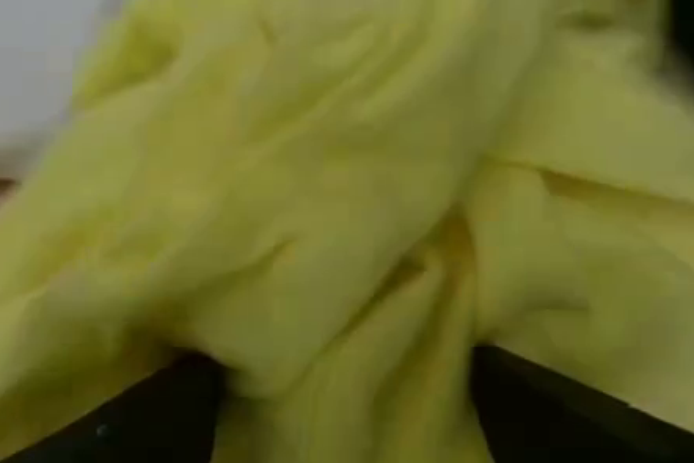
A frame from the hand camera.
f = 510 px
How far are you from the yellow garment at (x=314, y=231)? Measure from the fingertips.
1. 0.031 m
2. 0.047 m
1.
